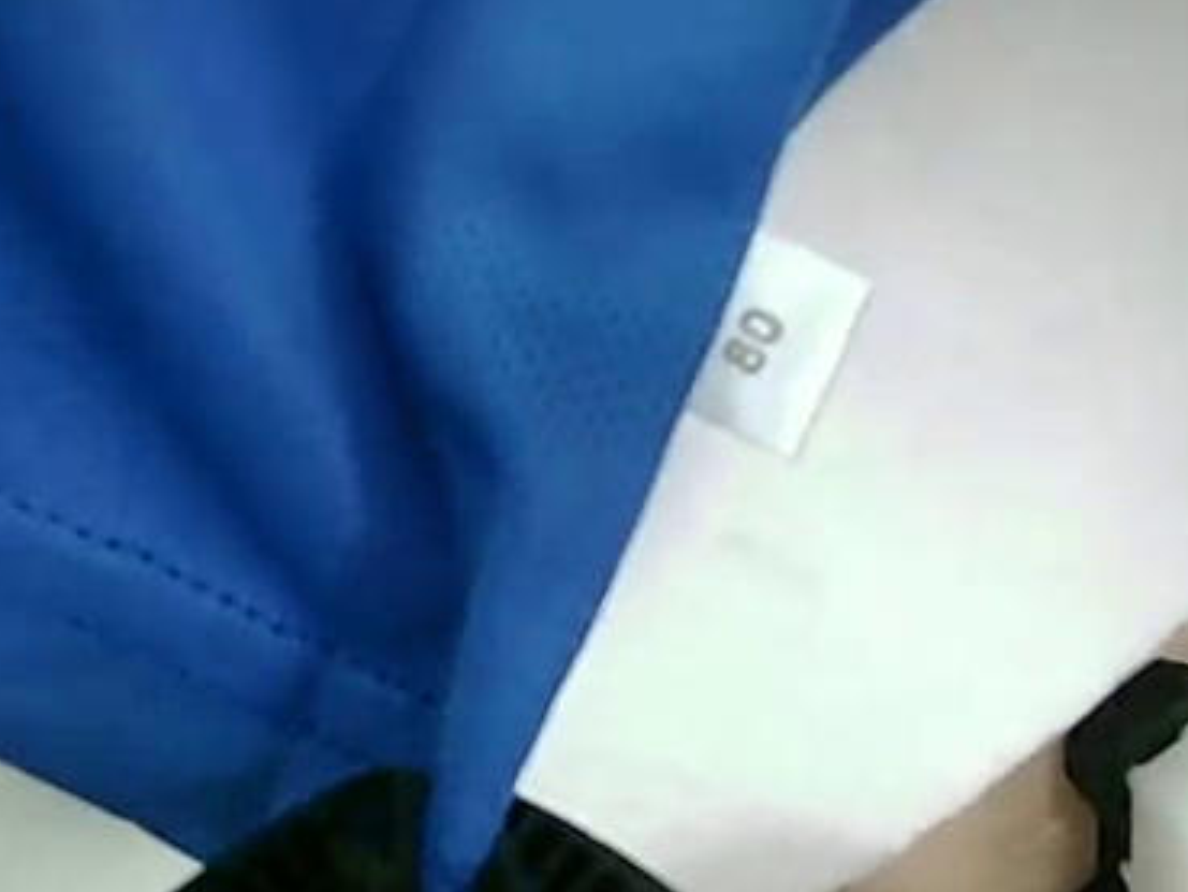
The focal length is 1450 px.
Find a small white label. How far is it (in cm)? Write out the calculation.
Position in the image: (780, 339)
Endpoints: (738, 436), (815, 256)
Span in pixels = sqrt((815 - 738)^2 + (436 - 256)^2) = 196 px
True span: about 1.8 cm
Distance from the camera = focal length * true span / span in pixels = 1450 * 1.8 / 196 = 13.3 cm
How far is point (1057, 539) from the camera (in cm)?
15.3
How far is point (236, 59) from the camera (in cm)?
11.4
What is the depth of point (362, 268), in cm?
12.0
